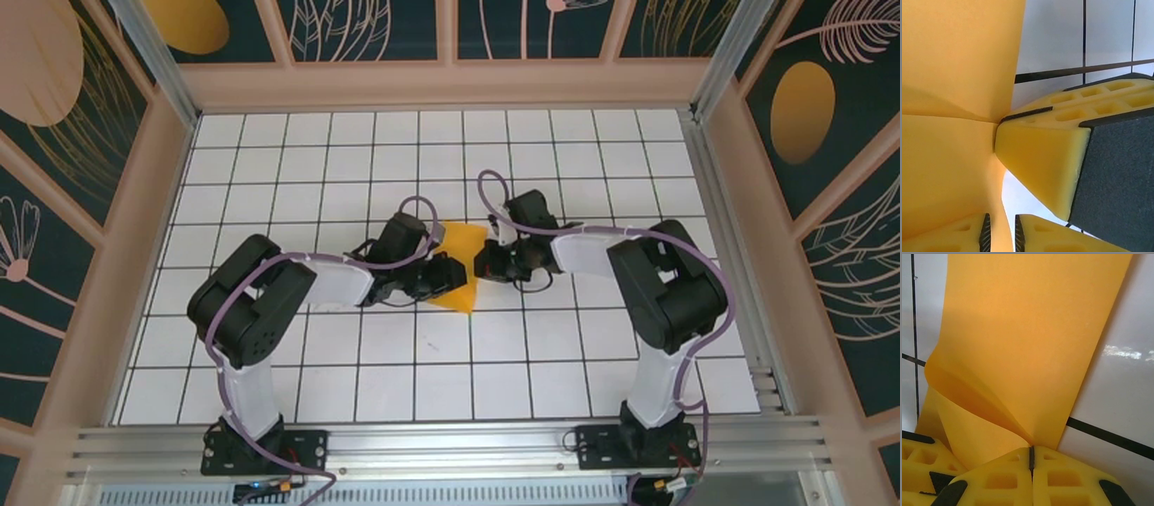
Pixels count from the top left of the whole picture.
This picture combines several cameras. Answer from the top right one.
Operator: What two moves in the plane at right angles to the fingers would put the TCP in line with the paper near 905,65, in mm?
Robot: 29 millimeters to the left and 53 millimeters up
